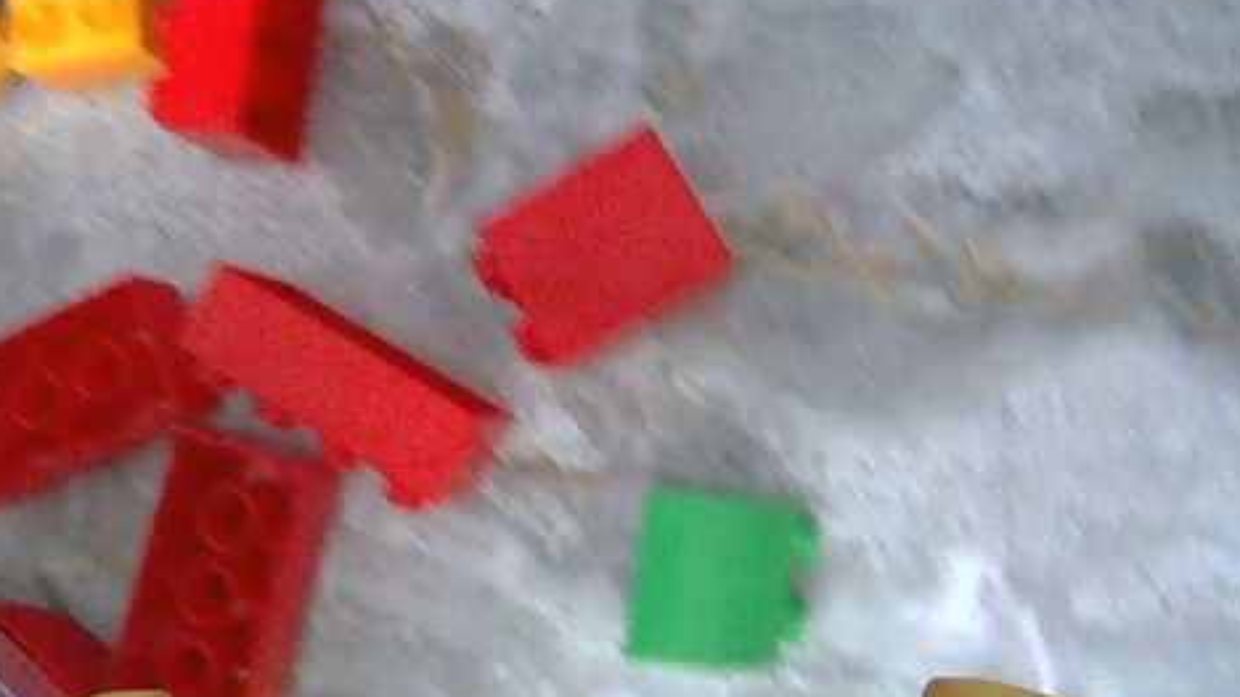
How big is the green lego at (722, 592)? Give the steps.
Real size ≈ 3.1 cm
Endpoints: (713, 667), (734, 494)
Size in the image = √((734 − 713)² + (667 − 494)²) = 174 px
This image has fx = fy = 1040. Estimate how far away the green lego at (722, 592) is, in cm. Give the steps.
Distance from the camera = focal length × real size / size in the image = 1040 × 3.1 / 174 = 18.5 cm
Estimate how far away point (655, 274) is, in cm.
19.0
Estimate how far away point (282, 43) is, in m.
0.222
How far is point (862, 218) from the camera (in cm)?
21.4
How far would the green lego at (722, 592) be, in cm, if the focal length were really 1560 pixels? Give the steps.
Distance from the camera = focal length × real size / size in the image = 1560 × 3.1 / 174 = 27.8 cm
